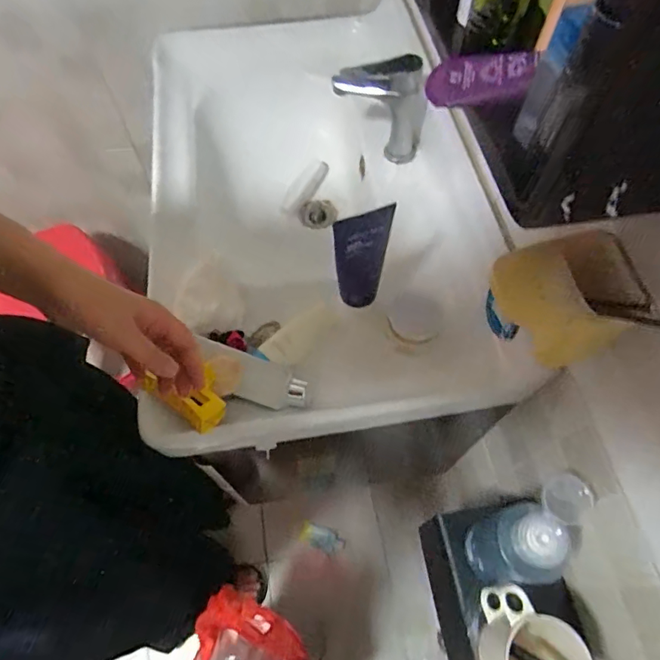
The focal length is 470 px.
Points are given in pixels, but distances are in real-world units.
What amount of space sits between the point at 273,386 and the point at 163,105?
0.595 m

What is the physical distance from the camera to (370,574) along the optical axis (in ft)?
3.801

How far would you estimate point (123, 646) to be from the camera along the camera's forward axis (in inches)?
40.40

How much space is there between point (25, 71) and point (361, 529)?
1249mm

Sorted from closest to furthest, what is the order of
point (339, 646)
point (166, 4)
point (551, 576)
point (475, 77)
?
point (475, 77) → point (551, 576) → point (166, 4) → point (339, 646)

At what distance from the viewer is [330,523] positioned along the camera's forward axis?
120.6 cm

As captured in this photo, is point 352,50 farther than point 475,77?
Yes

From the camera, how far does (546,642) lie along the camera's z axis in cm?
50.6

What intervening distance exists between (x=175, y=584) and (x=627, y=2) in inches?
51.06

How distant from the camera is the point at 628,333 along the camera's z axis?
417 mm

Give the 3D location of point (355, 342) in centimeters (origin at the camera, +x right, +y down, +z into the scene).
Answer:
(3.3, 1.6, 62.0)

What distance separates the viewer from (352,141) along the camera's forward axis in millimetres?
895

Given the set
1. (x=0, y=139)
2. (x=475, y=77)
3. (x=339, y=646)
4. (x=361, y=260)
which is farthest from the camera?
(x=339, y=646)

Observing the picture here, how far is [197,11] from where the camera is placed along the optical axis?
36.03 inches

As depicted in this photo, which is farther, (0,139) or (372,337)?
(0,139)

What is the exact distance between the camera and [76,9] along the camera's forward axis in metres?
0.874

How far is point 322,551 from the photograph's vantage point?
47.14 inches

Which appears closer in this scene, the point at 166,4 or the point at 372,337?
the point at 372,337

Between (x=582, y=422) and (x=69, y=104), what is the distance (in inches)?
44.05

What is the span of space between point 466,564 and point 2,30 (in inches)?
46.77

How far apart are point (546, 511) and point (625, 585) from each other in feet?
0.361

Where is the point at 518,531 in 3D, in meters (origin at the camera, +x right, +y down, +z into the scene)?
(0.186, 0.199, 0.465)

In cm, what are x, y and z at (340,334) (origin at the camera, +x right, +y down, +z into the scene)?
(1.4, 0.6, 62.7)
